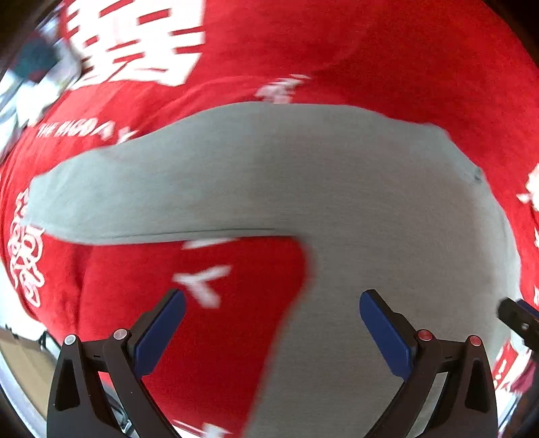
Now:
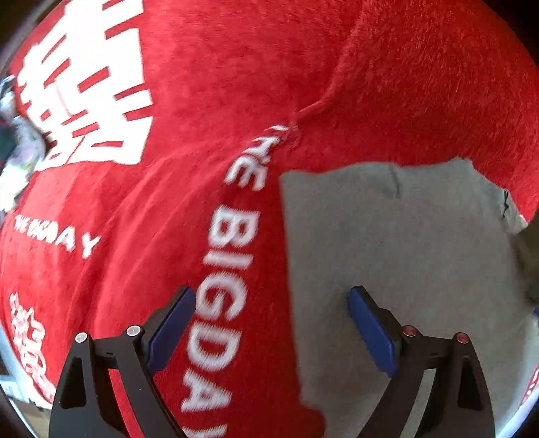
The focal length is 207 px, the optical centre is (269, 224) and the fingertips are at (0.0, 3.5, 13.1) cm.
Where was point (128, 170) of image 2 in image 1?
[169, 89]
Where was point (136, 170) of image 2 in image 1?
[177, 90]
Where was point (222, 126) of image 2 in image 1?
[258, 68]
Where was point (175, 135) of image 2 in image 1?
[218, 69]
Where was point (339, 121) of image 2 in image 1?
[342, 76]
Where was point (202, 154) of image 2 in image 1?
[240, 84]
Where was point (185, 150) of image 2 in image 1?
[224, 80]
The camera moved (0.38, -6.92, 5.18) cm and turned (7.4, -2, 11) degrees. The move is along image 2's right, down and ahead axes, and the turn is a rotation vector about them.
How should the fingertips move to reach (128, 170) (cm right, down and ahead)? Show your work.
In image 1: (169, 89)
Lens distortion: too large to triangulate
Depth by eye ~ 19.0 cm
Right of the camera ~ -16.0 cm
Down from the camera ~ -6.2 cm
From the fingertips = (right, down, depth) - fingertips = (-16.0, -6.2, 19.0) - (0.0, 3.5, 13.1) = (-16.0, -9.7, 5.9) cm
Is that point where the fingertips would close? no
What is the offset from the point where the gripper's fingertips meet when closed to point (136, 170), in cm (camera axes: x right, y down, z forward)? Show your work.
In image 1: (177, 90)
Lens distortion: too large to triangulate
Depth by eye ~ 18.8 cm
Right of the camera ~ -14.6 cm
Down from the camera ~ -5.9 cm
From the fingertips = (right, down, depth) - fingertips = (-14.6, -5.9, 18.8) - (0.0, 3.5, 13.1) = (-14.6, -9.4, 5.7) cm
Is that point where the fingertips would close? no
